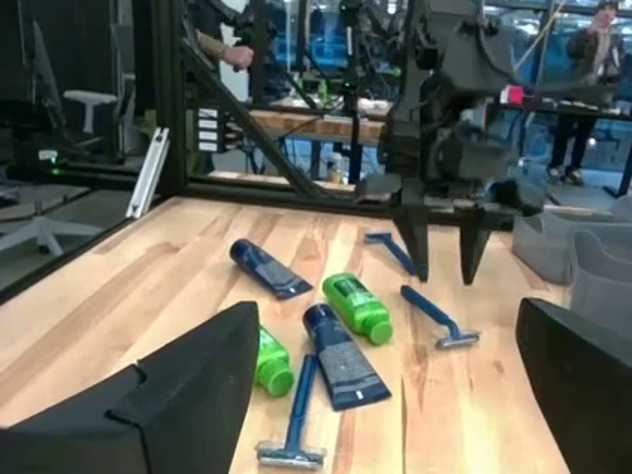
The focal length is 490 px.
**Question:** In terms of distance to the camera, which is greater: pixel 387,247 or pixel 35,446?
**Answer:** Pixel 387,247

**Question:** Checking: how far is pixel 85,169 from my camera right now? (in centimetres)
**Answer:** 82 centimeters

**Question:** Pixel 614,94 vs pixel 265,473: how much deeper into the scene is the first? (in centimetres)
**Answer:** 319 centimeters

